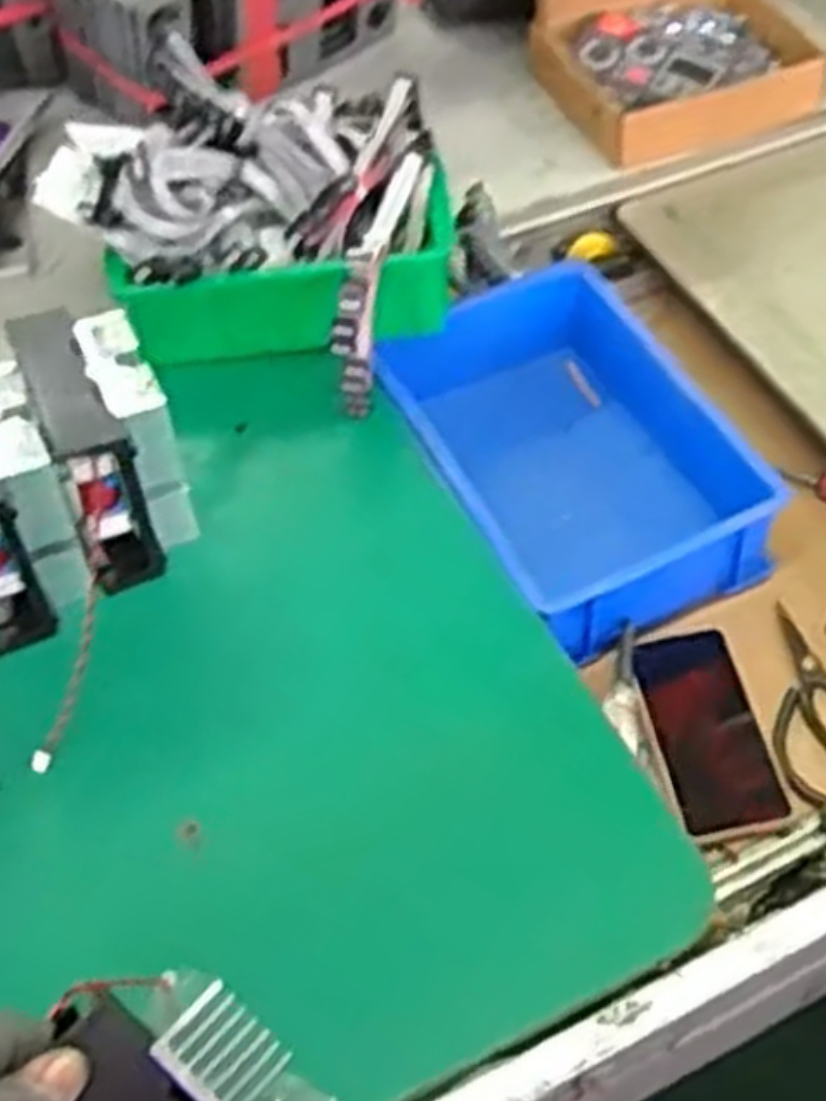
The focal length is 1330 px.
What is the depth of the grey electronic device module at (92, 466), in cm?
84.6
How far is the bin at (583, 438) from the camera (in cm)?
98.3
